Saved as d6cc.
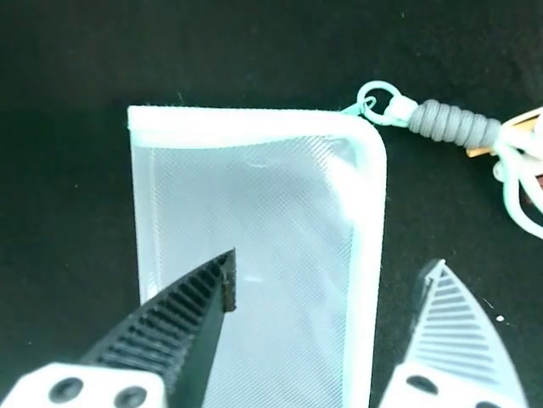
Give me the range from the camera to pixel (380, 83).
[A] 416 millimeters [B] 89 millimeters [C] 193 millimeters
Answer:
C
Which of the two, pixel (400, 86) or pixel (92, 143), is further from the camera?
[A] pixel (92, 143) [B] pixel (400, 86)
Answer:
A
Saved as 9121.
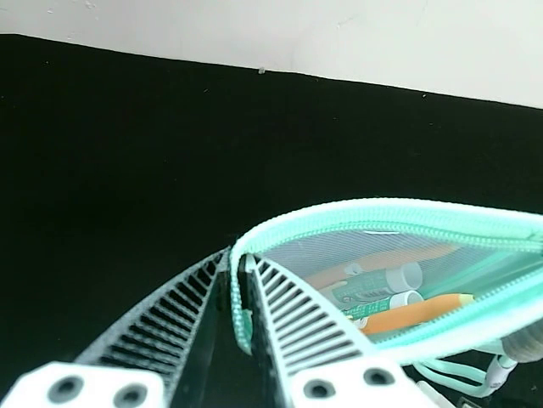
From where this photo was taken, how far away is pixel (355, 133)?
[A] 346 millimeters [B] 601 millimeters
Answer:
A
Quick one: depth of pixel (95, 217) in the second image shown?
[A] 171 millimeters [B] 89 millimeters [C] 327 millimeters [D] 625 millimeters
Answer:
C
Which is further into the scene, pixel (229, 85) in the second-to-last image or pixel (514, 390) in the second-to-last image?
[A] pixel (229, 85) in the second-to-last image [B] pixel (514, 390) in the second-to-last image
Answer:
A
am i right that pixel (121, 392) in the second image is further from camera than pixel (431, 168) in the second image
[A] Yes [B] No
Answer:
B
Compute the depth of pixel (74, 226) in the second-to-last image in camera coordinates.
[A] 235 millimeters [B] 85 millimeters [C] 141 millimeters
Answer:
A
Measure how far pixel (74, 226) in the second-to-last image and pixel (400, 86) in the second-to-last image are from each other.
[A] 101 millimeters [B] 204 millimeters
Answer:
B
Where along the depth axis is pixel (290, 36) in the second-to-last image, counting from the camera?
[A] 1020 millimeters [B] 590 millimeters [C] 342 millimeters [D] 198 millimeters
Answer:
D
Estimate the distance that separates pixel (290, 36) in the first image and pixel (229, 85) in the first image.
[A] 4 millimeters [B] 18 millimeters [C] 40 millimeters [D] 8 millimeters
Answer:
C
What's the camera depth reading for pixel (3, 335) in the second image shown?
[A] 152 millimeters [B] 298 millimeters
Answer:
B
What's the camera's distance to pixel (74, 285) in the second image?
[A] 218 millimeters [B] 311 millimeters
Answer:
B
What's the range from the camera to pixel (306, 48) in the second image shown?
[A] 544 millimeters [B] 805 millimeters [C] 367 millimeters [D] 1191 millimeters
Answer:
C
